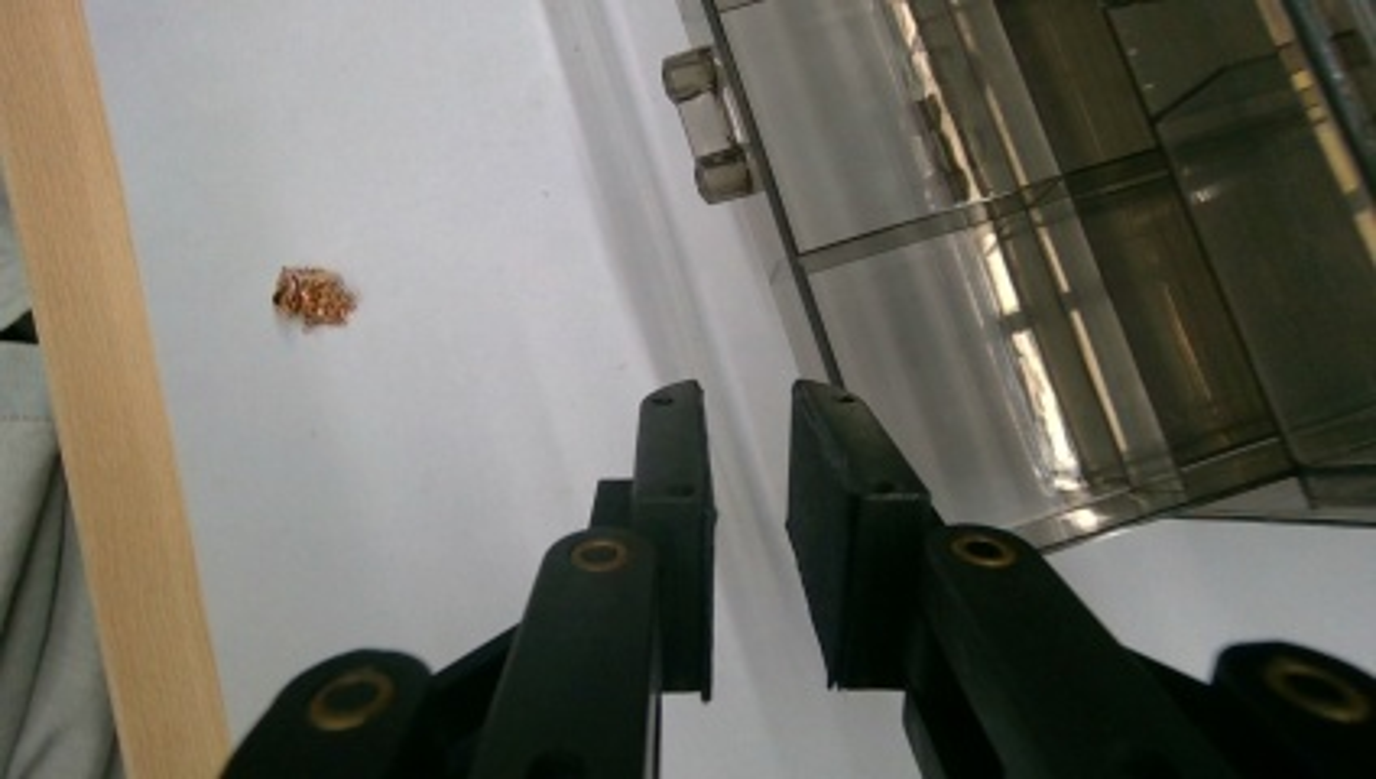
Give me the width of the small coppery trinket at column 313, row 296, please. Around 2.1 centimetres across.
